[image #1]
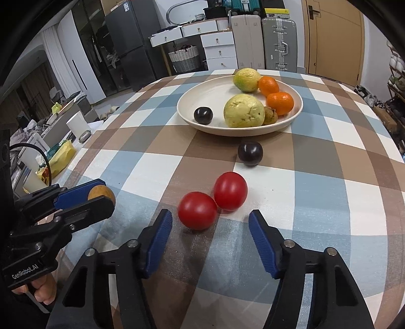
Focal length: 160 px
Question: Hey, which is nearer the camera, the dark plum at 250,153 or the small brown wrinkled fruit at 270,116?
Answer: dark plum

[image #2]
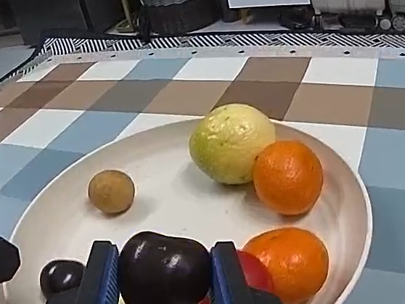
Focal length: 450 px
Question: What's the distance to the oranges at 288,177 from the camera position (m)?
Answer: 0.22

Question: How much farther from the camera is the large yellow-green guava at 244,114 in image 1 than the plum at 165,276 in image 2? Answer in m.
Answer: 0.04

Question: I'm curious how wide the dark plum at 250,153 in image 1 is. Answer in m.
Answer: 0.03

